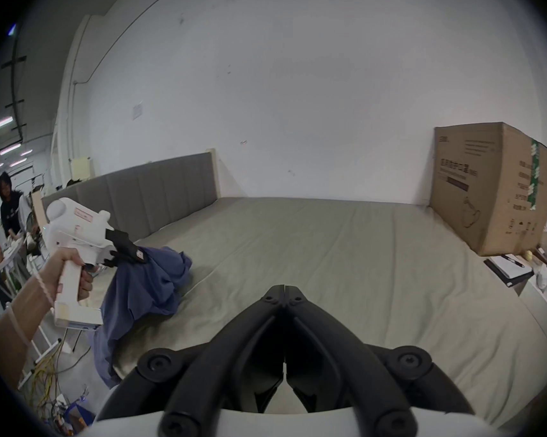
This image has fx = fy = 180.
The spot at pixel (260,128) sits 43.0 inches from the camera.
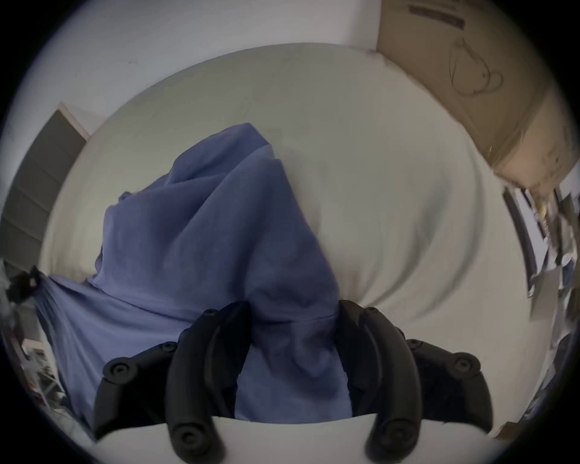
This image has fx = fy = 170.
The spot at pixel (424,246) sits 3.7 inches from the camera.
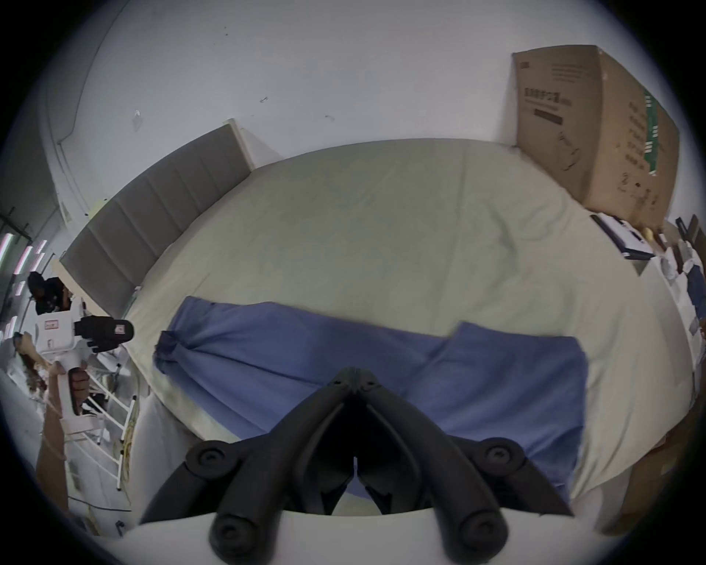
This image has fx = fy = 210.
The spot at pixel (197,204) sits 30.8 inches from the camera.
